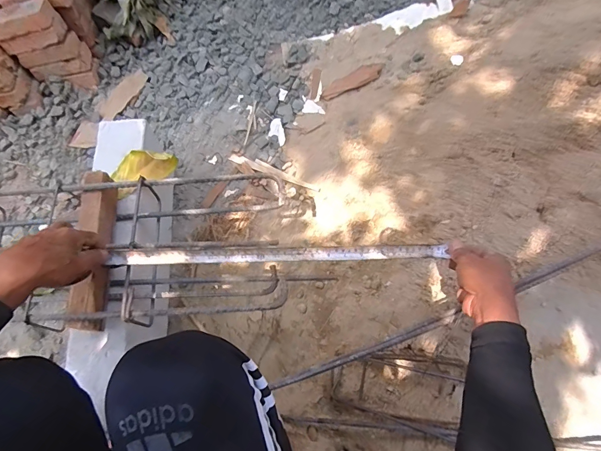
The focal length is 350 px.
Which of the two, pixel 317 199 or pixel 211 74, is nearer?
pixel 317 199

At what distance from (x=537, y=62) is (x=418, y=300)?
542mm

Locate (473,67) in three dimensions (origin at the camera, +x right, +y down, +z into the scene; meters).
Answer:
(0.392, -0.357, 0.835)

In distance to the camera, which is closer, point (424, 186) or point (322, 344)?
point (322, 344)

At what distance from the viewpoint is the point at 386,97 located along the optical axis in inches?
35.46

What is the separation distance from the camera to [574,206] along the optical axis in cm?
59.7

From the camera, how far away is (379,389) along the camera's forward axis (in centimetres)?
64.5

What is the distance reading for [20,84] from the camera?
0.923 metres

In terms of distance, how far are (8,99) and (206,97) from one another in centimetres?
51.7

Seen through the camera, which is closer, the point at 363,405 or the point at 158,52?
the point at 363,405

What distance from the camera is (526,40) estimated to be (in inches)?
30.91

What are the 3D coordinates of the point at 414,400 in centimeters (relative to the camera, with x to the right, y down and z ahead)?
(20.2, 31.1, 61.3)

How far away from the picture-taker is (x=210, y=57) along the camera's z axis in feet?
3.301

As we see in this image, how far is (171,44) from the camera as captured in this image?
104.9 centimetres

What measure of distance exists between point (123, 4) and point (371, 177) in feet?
2.743

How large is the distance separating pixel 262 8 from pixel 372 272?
0.842 meters

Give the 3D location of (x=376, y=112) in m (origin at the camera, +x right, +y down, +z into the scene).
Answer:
(0.188, -0.279, 0.898)

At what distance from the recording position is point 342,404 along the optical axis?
0.648m

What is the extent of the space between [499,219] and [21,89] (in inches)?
47.04

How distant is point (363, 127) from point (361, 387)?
0.602 metres

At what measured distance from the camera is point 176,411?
276 millimetres

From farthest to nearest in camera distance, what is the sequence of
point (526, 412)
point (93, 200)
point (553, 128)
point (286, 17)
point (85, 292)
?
1. point (286, 17)
2. point (553, 128)
3. point (93, 200)
4. point (85, 292)
5. point (526, 412)

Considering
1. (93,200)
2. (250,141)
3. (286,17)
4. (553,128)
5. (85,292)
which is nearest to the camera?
(85,292)
